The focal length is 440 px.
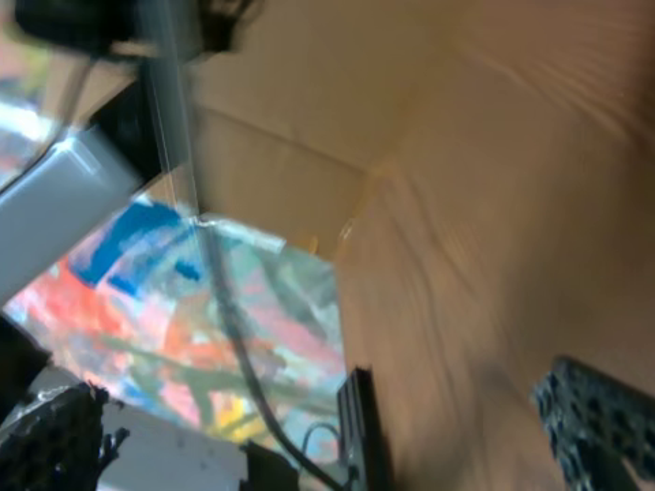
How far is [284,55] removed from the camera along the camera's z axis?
0.72 m

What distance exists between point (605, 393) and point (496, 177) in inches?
16.95

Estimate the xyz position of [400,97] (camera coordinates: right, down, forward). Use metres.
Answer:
(0.124, -0.254, 0.764)

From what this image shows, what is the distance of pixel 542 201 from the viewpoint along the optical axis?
0.40 meters

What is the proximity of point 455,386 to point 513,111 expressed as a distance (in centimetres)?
29.7

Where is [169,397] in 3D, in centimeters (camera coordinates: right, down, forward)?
(-42.3, 40.8, 116.7)

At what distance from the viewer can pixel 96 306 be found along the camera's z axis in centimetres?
98.9

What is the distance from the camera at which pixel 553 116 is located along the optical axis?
1.388 feet

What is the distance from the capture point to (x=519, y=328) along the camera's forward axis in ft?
1.23

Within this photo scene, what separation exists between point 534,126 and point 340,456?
0.43 m

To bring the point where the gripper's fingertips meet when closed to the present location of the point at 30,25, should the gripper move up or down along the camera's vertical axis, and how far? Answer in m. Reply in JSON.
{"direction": "up", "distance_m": 0.160}

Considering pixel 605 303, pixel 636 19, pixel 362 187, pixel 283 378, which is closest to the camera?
pixel 605 303

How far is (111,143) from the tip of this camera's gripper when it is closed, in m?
0.24

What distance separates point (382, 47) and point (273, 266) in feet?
1.61

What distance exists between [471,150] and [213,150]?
0.46 metres

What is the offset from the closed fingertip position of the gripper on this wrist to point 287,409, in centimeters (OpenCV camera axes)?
(-10.7, 41.9, 112.3)

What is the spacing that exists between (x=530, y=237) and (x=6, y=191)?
404mm

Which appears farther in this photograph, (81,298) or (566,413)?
(81,298)

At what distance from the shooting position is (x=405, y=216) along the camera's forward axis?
655 mm

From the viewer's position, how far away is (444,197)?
22.37 inches

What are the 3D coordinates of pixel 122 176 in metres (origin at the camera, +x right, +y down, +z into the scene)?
(-0.131, -0.044, 0.274)

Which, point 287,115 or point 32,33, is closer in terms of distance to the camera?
point 32,33

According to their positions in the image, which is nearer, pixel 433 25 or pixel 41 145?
pixel 433 25

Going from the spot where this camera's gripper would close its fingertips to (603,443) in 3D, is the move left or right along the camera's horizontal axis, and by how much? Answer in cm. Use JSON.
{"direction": "right", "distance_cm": 5.1}

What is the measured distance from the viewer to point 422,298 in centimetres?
53.7

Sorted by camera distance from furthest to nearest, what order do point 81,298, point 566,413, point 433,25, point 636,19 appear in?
point 81,298 → point 433,25 → point 636,19 → point 566,413

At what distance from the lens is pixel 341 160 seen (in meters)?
0.82
